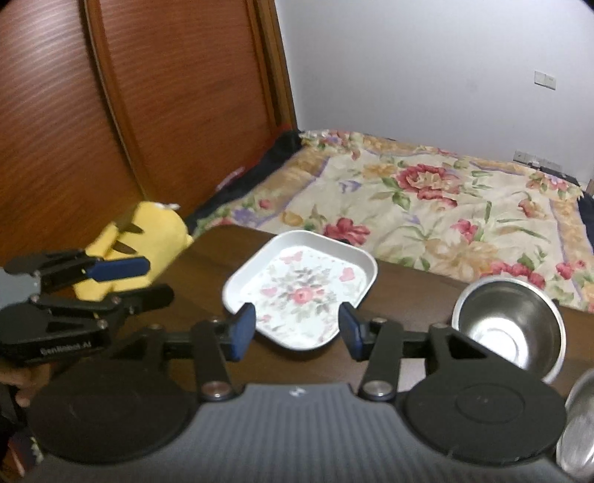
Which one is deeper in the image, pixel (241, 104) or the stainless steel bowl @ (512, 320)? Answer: pixel (241, 104)
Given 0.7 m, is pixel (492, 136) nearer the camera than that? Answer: no
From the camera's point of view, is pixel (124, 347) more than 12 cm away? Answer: no
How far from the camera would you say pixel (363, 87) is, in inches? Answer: roughly 63.6 in
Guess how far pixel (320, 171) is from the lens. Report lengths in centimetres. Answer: roughly 103.1 cm
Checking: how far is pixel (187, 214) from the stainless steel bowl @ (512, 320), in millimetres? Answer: roughly 925 mm
